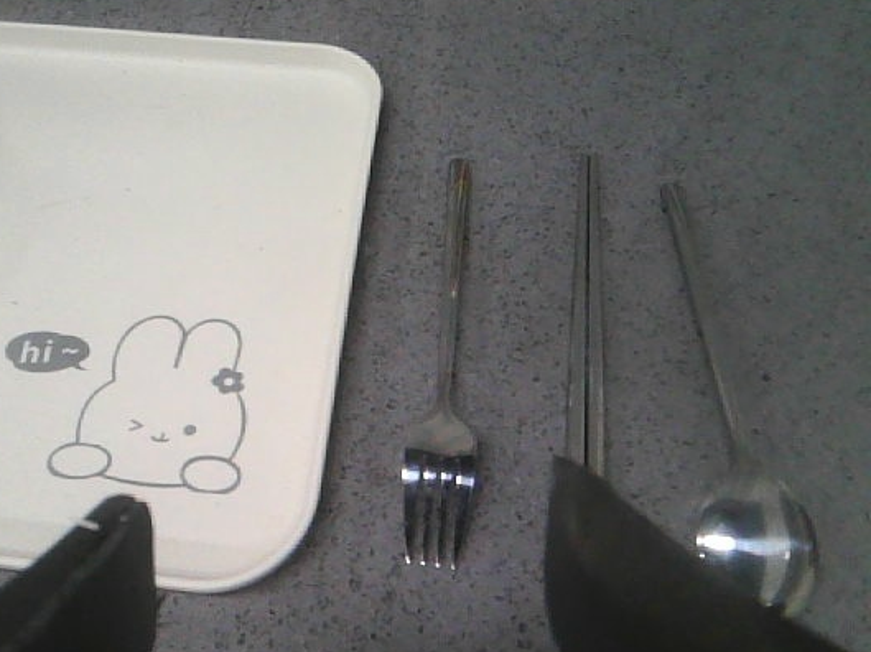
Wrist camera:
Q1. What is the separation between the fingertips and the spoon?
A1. About 20 cm.

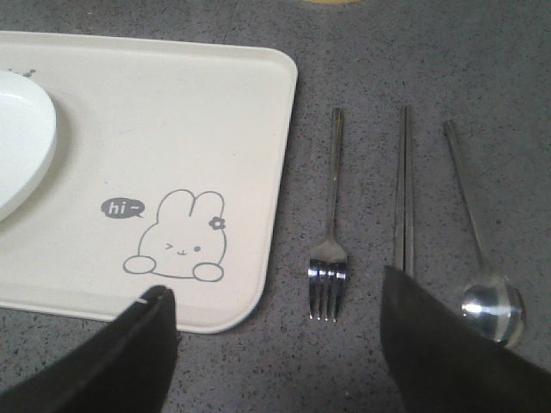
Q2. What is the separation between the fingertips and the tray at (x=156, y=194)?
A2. About 22 cm.

